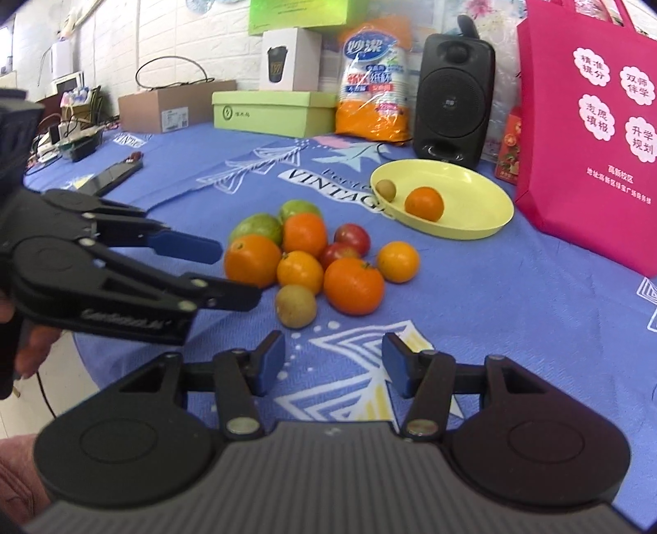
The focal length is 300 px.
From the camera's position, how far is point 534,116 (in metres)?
0.294

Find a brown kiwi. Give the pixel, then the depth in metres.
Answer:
(296,306), 0.181 metres

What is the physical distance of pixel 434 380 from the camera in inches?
2.99

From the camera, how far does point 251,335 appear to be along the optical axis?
0.182m

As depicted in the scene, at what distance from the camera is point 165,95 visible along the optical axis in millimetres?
589

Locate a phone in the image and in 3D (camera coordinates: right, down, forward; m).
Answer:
[110, 176], at (-0.368, -0.144, 0.399)

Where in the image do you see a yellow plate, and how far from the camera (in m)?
(480, 197), 0.376 m

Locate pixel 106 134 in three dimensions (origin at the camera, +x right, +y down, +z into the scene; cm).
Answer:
(-71.5, -40.7, 71.4)

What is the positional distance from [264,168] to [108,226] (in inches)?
11.72

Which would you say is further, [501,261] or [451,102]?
[451,102]

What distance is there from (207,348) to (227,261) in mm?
66

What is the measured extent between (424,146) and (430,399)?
0.499 metres

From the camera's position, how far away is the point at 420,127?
1.544ft

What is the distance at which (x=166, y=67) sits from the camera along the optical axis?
858mm

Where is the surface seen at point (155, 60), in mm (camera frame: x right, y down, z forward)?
(-697, -804, 870)

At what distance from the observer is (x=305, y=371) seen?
0.159 meters

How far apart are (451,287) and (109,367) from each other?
0.861 feet

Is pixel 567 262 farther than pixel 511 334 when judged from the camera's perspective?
Yes

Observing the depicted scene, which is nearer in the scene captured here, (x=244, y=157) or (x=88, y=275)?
(x=88, y=275)

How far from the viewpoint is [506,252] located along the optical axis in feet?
0.934
